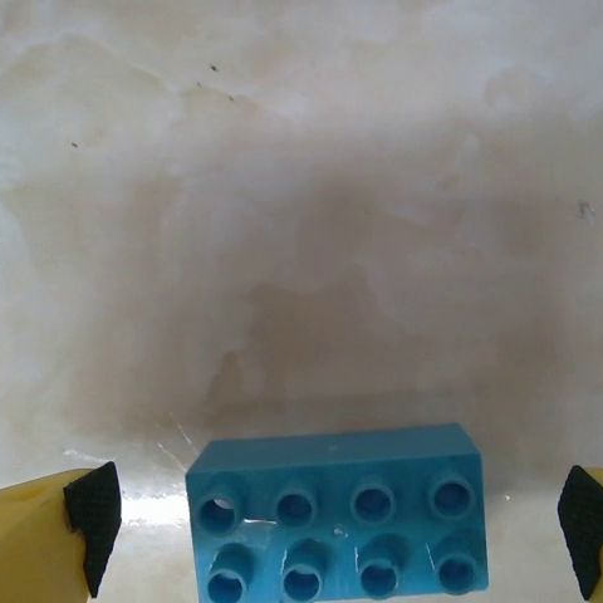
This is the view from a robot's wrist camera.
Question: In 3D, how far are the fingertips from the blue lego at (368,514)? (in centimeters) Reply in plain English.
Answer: The blue lego at (368,514) lies roughly 1.4 centimeters from the fingertips.

